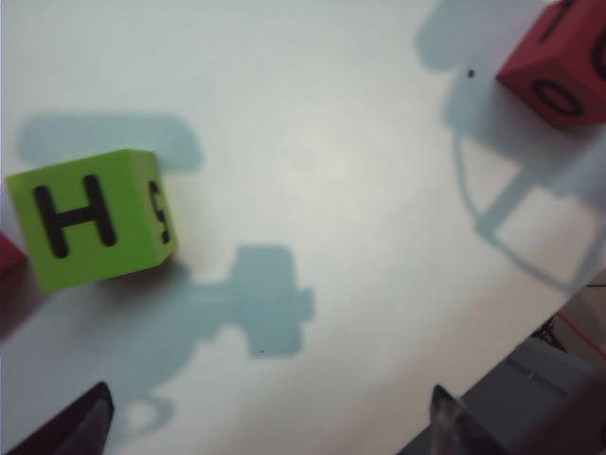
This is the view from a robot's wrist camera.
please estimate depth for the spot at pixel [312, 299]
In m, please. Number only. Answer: 0.250
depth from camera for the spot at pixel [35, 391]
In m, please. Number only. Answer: 0.236
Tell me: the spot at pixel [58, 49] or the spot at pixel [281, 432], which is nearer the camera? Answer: spot at pixel [58, 49]
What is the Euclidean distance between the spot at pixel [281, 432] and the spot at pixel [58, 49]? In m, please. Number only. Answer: 0.242
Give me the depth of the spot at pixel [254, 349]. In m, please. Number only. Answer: 0.250
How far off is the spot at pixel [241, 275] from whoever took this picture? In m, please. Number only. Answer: 0.243
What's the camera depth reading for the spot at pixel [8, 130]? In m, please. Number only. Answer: 0.218
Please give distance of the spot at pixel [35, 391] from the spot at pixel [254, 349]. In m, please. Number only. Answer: 0.121
